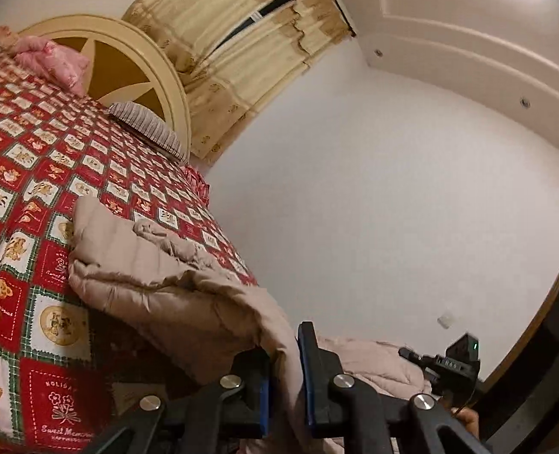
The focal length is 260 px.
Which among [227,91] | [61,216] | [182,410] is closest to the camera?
[182,410]

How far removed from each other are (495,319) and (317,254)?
1261 millimetres

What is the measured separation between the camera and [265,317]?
0.10m

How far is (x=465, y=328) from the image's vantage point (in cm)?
108.7

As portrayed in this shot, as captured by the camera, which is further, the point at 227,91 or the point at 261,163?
the point at 261,163

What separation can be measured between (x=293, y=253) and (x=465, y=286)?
4.014 ft

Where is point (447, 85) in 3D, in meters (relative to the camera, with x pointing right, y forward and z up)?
(1.427, 1.707, 1.286)

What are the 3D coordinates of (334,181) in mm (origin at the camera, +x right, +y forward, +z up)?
(426, 2009, 356)

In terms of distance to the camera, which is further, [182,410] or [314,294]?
[314,294]

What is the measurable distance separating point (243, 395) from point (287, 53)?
2407 mm

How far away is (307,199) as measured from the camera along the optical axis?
6.855ft

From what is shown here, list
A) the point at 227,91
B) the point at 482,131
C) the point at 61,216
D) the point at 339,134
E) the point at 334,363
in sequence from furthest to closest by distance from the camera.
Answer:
the point at 339,134 → the point at 227,91 → the point at 482,131 → the point at 61,216 → the point at 334,363

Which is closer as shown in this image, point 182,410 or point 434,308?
point 182,410

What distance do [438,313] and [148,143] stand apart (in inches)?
78.24

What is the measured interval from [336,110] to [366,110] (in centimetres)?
31.9

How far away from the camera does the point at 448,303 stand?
120.7 cm

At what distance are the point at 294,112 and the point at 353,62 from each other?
87.9 cm

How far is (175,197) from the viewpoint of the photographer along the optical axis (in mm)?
1041

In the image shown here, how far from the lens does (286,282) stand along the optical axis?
6.182 feet

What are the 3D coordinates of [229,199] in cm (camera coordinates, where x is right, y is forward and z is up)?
(-48.4, 255.5, 27.1)

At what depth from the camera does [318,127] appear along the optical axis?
7.780 feet

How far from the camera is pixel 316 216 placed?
1973 millimetres

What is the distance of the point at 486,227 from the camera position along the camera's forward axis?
1.23 m
